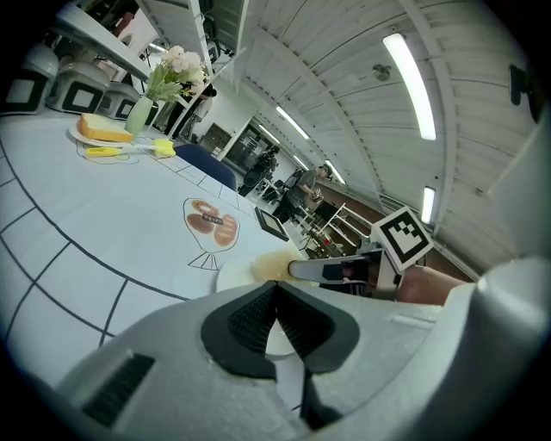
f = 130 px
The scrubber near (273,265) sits one hundred ninety-five millimetres from the camera.
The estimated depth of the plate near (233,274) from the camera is one hundred sixty-four millimetres.
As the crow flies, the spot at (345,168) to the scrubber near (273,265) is four thousand six hundred seventy-six millimetres.
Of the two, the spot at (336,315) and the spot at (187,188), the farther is the spot at (187,188).
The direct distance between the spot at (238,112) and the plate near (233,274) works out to five thousand one hundred seventy-four millimetres.
